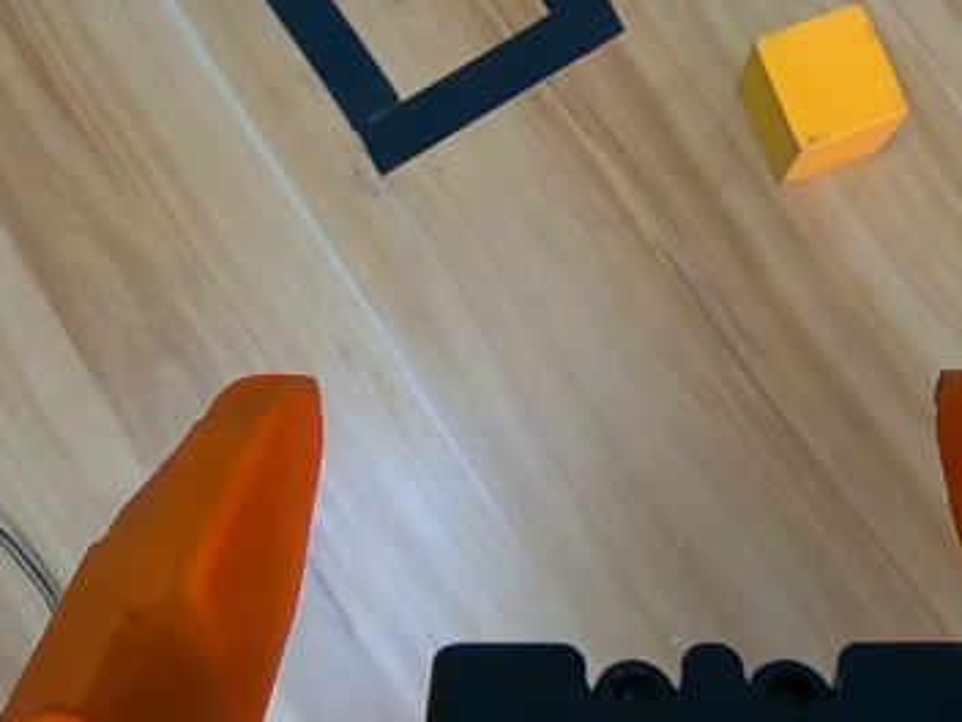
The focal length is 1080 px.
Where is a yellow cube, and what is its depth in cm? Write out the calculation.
Pixel: (823, 97)
Endpoints: (795, 24), (846, 160)
Apparent span = sqrt((846 - 795)^2 + (160 - 24)^2) = 145 px
Actual span ≈ 4.8 cm
Depth = focal length * actual span / apparent span = 1080 * 4.8 / 145 = 35.8 cm
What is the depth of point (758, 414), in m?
0.37
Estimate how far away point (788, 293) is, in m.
0.37
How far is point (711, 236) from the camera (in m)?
0.38
